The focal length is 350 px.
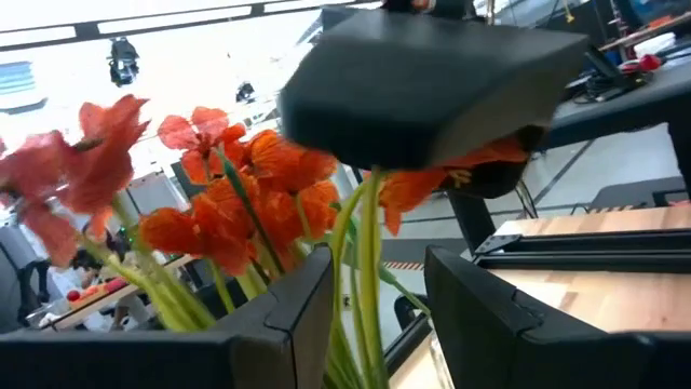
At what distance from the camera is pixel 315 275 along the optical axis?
8.2 centimetres

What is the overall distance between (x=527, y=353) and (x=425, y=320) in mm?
457

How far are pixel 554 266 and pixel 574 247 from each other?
0.042m

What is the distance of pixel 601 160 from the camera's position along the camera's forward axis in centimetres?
303.8

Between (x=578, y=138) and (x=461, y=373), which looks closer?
(x=461, y=373)

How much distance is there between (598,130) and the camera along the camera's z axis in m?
0.668

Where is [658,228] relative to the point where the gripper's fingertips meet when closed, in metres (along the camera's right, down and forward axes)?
(0.405, 0.022, 0.354)

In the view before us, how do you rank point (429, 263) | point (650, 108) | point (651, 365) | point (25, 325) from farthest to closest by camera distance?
point (25, 325) > point (650, 108) > point (429, 263) > point (651, 365)

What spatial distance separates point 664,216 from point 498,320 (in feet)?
1.953

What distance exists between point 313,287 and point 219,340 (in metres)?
0.041

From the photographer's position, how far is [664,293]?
0.370m

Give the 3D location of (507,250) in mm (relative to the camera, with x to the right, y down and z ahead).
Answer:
(261, 86, 571)

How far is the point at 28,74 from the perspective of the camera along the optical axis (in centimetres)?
320.8

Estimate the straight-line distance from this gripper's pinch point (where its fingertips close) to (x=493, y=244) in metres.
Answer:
0.543

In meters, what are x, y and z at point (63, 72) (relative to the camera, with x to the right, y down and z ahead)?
(-2.746, -1.200, 3.328)

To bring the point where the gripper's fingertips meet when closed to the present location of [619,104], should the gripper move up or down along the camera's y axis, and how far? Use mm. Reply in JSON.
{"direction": "up", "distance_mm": 190}

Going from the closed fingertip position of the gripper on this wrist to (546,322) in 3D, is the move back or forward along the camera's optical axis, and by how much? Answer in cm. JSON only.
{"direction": "back", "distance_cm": 5.0}

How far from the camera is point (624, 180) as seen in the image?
8.181 feet

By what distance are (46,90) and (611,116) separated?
438.8 centimetres

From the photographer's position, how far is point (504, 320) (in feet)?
0.202

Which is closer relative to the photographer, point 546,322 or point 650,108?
point 546,322

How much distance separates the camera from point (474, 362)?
73 mm

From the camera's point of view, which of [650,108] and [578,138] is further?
[578,138]

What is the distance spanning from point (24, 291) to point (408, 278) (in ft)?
8.766

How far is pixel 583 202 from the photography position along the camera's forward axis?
8.157ft

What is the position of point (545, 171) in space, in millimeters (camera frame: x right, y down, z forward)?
(1945, -261, 3429)

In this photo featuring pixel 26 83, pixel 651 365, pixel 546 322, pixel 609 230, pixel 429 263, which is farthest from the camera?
pixel 26 83
